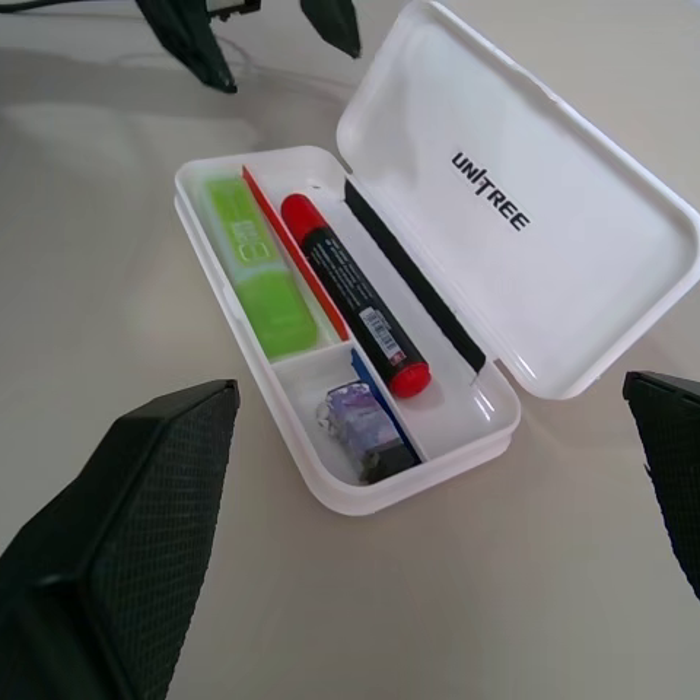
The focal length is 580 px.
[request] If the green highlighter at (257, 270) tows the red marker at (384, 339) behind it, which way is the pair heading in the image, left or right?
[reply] left
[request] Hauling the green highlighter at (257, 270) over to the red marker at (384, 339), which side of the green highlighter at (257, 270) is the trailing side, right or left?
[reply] left
